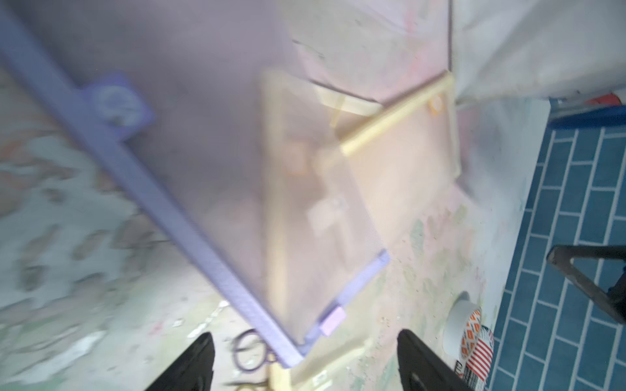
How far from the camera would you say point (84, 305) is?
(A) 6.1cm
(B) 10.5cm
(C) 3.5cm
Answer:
(B)
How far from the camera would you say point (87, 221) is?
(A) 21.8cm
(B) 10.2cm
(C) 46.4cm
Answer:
(B)
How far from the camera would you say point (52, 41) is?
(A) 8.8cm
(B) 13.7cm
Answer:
(A)
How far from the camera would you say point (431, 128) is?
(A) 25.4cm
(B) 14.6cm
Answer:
(A)
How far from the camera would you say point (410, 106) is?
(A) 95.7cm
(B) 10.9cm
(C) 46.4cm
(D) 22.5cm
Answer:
(D)
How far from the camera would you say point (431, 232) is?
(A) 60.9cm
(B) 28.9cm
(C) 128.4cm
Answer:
(B)
